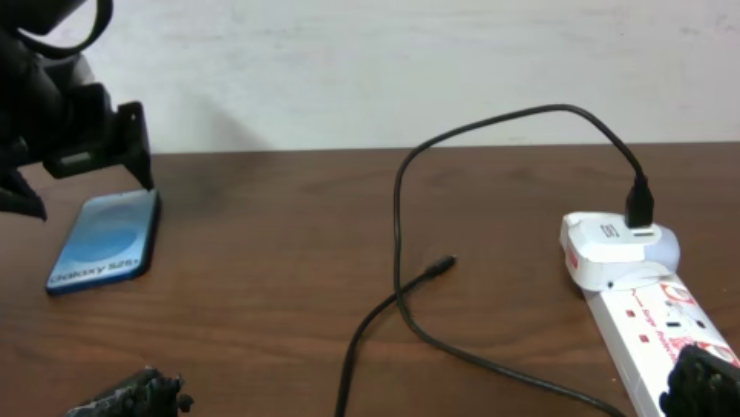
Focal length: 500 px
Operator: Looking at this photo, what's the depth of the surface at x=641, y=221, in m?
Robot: Estimated at 0.325 metres.
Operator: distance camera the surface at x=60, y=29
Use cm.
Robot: Somewhere near 58.2 centimetres.
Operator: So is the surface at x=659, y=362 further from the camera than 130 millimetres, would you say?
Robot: yes
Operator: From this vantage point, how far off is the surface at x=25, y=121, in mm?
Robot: 362 millimetres from the camera.
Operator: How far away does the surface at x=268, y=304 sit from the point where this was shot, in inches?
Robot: Depth: 14.9 inches.
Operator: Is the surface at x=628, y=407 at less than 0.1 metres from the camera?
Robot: no
